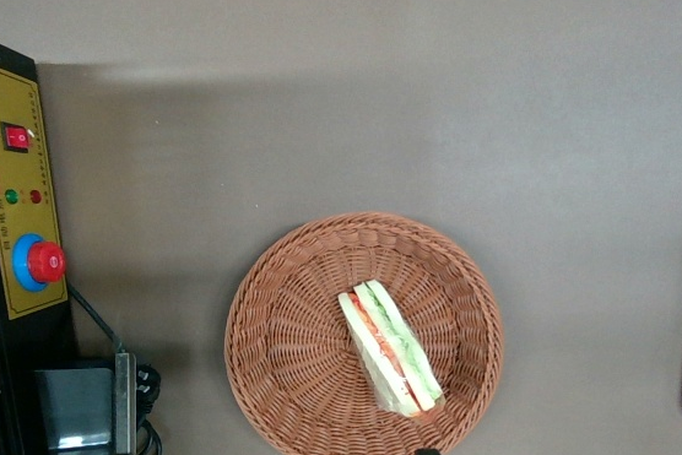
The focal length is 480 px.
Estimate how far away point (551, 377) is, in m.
0.562
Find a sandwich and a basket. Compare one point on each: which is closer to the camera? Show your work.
Sandwich: pixel (389, 347), depth ≈ 46.2 cm
Basket: pixel (290, 366), depth ≈ 54.9 cm
Comparison: 46.2 < 54.9
Closer: sandwich
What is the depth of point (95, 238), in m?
0.540
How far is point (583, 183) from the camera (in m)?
0.518
